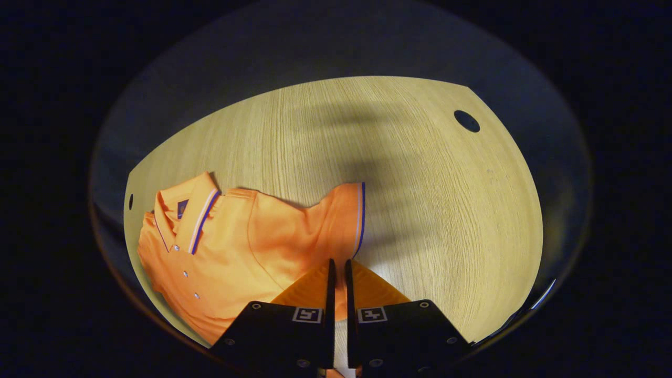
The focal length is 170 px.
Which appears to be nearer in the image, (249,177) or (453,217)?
(453,217)

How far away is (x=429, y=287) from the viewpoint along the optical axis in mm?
130

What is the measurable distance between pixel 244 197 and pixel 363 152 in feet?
0.486

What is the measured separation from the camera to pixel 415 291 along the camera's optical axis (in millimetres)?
131

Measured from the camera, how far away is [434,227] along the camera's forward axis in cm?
15.1

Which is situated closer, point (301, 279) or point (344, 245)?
point (301, 279)

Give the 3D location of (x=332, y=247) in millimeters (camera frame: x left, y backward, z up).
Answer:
(4, -145, -56)

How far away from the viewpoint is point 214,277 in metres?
0.141

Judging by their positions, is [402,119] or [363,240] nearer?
[363,240]

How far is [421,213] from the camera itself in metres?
0.157

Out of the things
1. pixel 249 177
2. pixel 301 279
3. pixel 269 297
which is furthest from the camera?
pixel 249 177

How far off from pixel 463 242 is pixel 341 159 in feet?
0.581

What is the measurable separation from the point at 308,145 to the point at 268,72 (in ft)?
0.623

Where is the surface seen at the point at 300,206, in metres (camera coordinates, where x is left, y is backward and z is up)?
(0.037, -0.170, -0.015)

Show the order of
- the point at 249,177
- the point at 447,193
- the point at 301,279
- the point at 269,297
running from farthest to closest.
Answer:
the point at 249,177 > the point at 447,193 > the point at 269,297 > the point at 301,279

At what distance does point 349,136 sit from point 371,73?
19.2 cm

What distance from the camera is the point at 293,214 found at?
0.162 meters

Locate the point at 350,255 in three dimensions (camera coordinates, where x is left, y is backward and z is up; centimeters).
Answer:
(-1.2, -14.2, -6.4)

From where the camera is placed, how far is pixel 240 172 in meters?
0.190

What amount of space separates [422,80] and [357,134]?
9.02 inches

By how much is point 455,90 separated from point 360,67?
21.2 cm

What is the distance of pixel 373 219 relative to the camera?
160mm

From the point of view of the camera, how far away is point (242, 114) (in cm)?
22.7
